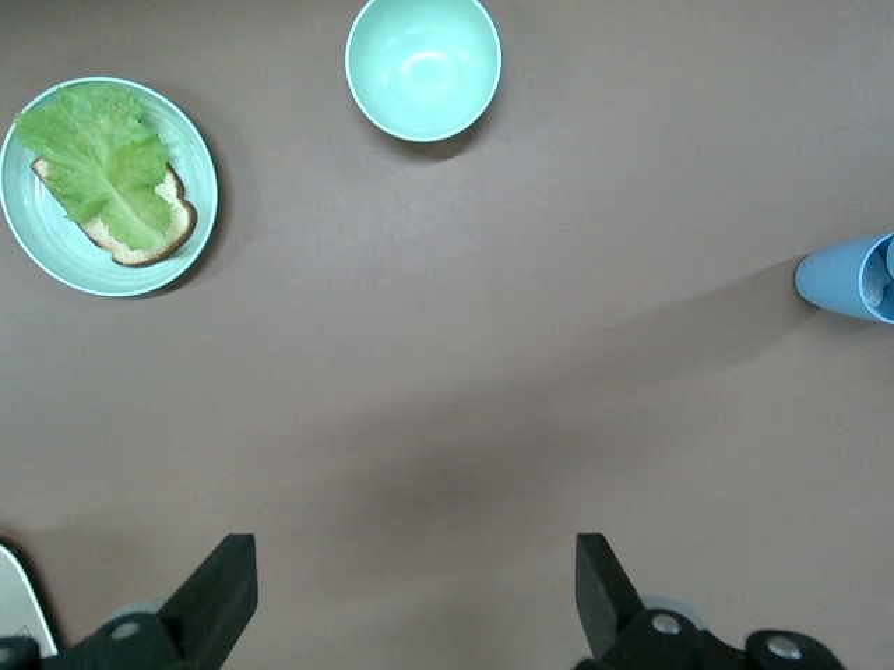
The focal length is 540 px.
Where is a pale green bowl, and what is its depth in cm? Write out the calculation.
Position in the image: (423, 59)
Endpoints: (347, 71), (499, 71)
Size in pixels = 499 − 347 = 152 px
True size ≈ 13.3 cm
Depth = focal length × true size ÷ size in pixels = 540 × 13.3 ÷ 152 = 47.2 cm
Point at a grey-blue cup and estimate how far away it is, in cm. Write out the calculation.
Position in the image: (830, 278)
Endpoints: (844, 242), (844, 314)
Size in pixels = 314 − 242 = 72 px
True size ≈ 6.5 cm
Depth = focal length × true size ÷ size in pixels = 540 × 6.5 ÷ 72 = 48.8 cm
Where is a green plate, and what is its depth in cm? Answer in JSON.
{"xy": [50, 237], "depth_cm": 51.7}
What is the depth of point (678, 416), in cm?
55.8
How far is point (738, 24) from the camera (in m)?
0.509
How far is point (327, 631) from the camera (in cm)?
58.5
